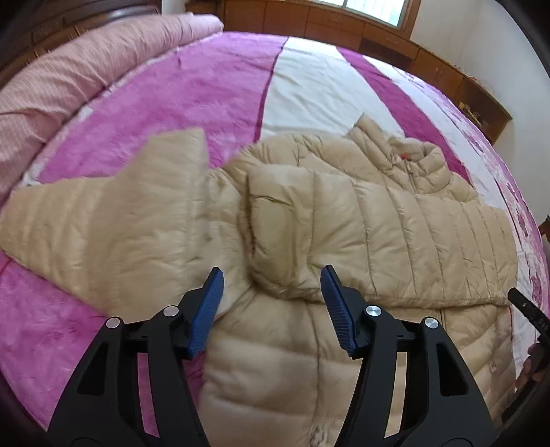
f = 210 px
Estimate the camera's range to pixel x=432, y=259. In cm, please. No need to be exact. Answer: Depth: 15 cm.
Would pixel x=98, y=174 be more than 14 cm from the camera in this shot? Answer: yes
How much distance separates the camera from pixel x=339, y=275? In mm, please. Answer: 136 mm, roughly.
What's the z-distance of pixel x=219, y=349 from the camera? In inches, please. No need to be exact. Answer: I'd estimate 5 in.
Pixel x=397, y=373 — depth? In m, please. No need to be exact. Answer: It's 0.11 m away.
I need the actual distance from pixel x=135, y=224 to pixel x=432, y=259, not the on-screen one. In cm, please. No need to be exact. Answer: 24 cm
